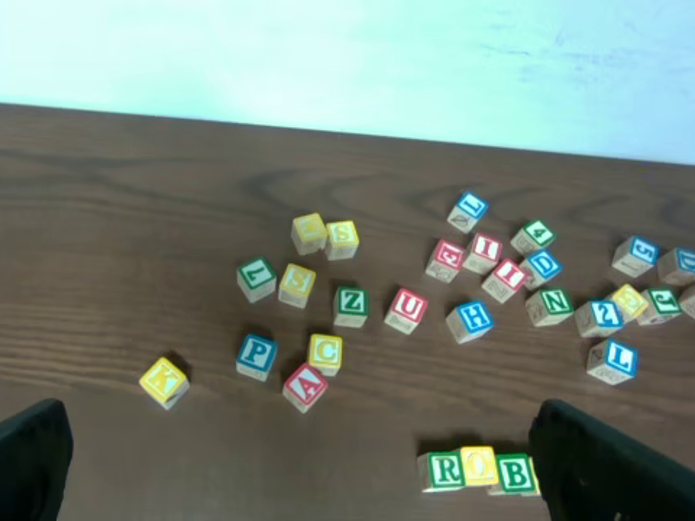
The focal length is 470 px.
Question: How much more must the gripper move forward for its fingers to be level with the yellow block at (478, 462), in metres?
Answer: 0.214 metres.

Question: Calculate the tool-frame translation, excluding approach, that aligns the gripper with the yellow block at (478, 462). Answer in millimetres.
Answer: 156 millimetres to the right, 260 millimetres down.

